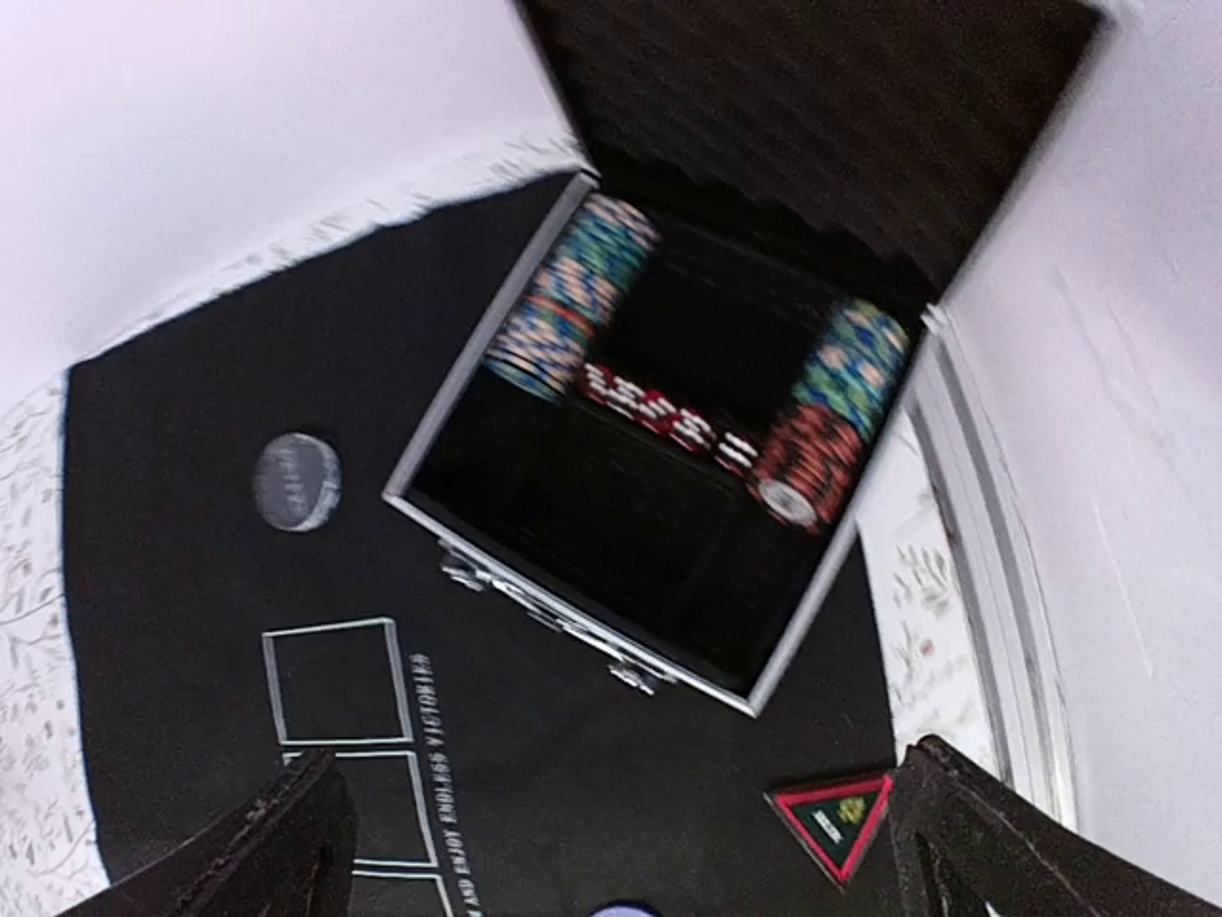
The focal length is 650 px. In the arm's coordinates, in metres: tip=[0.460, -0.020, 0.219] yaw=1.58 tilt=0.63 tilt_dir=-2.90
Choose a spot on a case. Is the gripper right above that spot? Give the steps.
Case: pixel (816, 151)
Going straight down, the gripper lands at: (695, 646)
Gap right in the picture: about 0.064 m
Gap up in the picture: about 0.191 m
Picture right, in the arm's axes = (cos(yaw), sin(yaw)) = (cos(1.58), sin(1.58)) = (-0.009, 1.000)
Picture up, in the arm's axes = (-sin(yaw), cos(yaw)) = (-1.000, -0.009)
Move = gap right * picture right + gap up * picture up = 0.064 * (-0.009, 1.000) + 0.191 * (-1.000, -0.009) = (-0.192, 0.062) m
Goal = tip + move = (0.460, -0.020) + (-0.192, 0.062) = (0.268, 0.042) m
Distance to move = sqrt((-0.192)^2 + 0.062^2) = 0.202 m
Lined up (within 0.02 m)? 0.202 >= 0.02, so no
